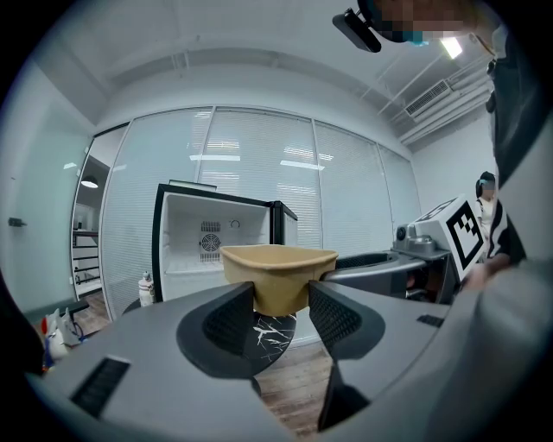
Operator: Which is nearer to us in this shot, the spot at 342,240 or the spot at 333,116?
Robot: spot at 342,240
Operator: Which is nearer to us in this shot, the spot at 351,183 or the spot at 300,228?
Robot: spot at 300,228
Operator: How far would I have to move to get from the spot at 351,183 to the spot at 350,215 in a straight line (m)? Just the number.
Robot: 0.37
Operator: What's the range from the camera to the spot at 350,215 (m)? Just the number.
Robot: 1.25
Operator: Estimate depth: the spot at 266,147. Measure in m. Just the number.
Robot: 1.14
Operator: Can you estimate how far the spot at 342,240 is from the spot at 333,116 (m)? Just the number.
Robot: 1.63
